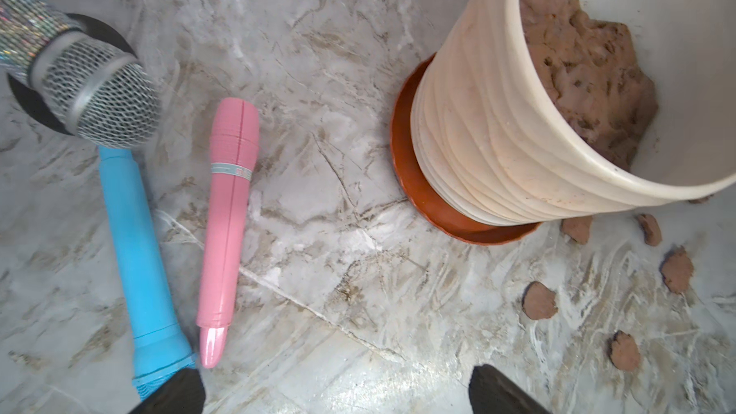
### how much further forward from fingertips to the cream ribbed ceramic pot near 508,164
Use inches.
4.9 inches

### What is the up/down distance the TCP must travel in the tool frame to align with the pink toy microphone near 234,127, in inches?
1.9 inches up

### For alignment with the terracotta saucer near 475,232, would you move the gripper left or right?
Right

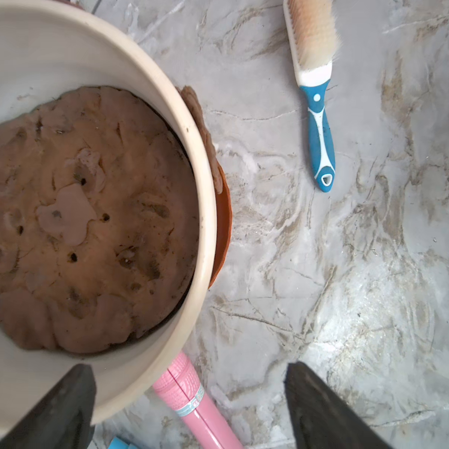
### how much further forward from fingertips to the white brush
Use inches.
9.1 inches

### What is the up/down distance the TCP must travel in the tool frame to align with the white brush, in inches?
6.0 inches up

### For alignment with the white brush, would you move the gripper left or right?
Right

